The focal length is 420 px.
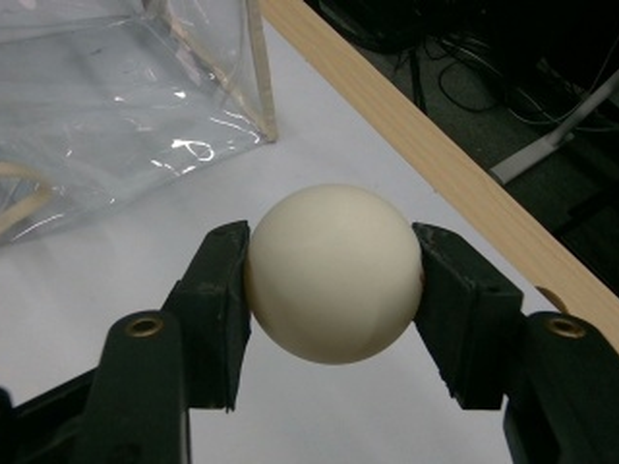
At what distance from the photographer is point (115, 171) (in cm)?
32.3

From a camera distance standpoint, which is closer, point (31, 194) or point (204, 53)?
point (31, 194)

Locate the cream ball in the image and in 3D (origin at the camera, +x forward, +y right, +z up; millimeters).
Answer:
[331, 271], at (81, 4, -8)

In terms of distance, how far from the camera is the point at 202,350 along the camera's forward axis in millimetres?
73

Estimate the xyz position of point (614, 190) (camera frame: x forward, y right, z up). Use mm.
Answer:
(951, 677, 92)

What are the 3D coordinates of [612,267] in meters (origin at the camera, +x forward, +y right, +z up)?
(1.318, 0.932, -0.110)

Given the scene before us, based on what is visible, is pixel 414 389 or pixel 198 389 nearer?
pixel 198 389

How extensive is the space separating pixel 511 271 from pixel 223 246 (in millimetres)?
341

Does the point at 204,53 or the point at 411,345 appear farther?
the point at 204,53

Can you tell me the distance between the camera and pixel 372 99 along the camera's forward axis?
474 millimetres

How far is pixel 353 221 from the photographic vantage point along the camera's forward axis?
0.09m

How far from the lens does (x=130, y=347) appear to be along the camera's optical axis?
0.206 ft

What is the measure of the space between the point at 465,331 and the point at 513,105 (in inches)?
69.70

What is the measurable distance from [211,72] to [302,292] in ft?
1.25

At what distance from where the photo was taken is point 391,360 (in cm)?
30.0

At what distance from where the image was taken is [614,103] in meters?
1.33

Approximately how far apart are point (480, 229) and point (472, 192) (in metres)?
0.04

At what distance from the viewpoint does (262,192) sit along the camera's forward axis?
34.8cm
